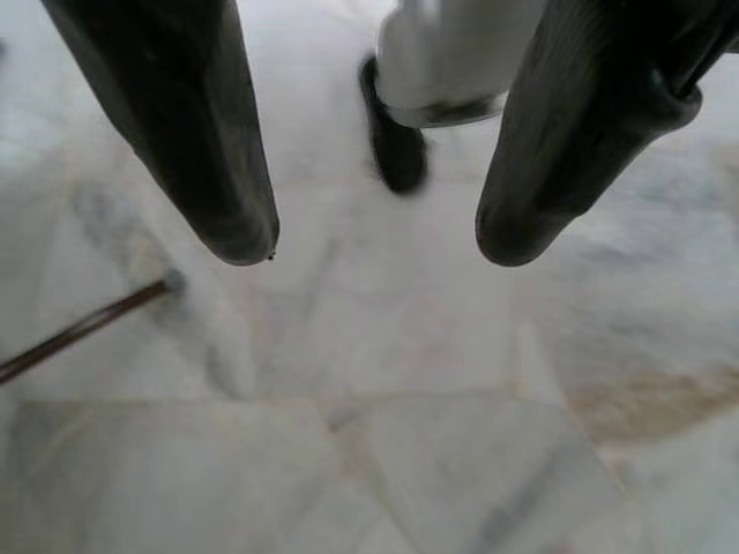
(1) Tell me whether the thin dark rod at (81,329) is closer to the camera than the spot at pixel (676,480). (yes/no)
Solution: yes
